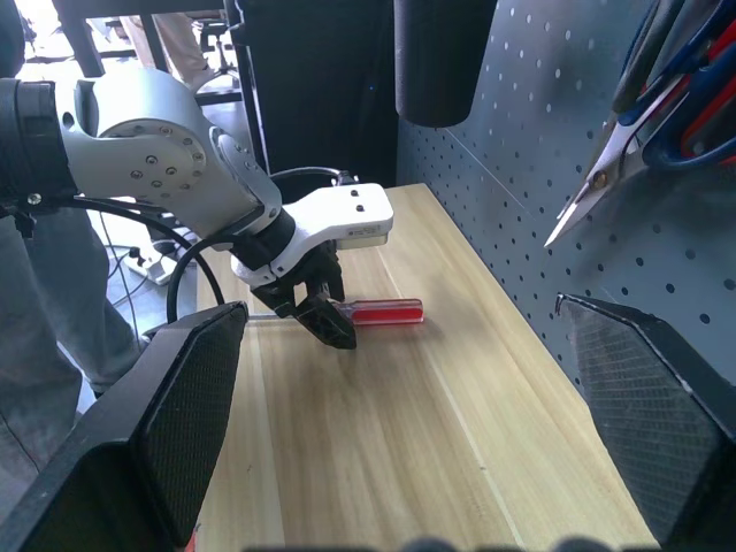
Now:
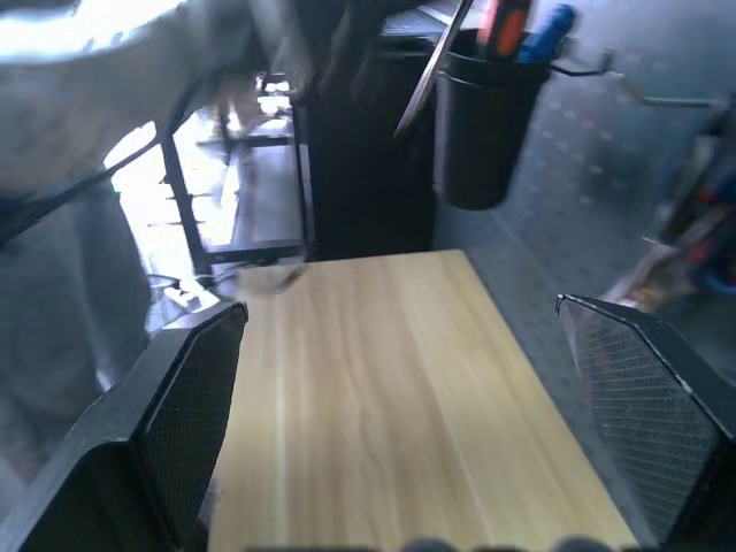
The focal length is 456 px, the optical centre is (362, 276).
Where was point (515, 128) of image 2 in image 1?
[475, 33]
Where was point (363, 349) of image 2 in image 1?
hidden
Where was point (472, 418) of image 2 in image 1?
[447, 337]
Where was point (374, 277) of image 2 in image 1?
hidden
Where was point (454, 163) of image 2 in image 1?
[415, 77]
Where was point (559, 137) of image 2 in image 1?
[518, 46]
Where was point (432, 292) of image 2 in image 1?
[400, 225]
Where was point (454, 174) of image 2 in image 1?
[415, 89]
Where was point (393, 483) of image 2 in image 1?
[376, 404]
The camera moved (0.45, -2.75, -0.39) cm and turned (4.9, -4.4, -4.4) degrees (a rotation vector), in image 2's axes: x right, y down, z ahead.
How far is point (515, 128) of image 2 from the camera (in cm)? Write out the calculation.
Same point in image 1: (475, 33)
Lens distortion: small
With the camera's turn undone = (475, 33) rotated by (-4.9, 4.4, 4.4) degrees = (524, 86)
Shift in y = 86 - 128 = -42 px
Pixels from centre = 86 - 276 = -190 px
Depth = (focal length * move down - pixels from centre * move ahead) / shift = (456 * (-2.75) - (-190) * (-0.39)) / (-42) = (-1254 - 74.1) / (-42) = -1328.1 / (-42) = 31.6 cm
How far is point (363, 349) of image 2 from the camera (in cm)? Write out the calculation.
Same point in image 1: hidden, so can't triangulate
Estimated depth ~ 46.2 cm
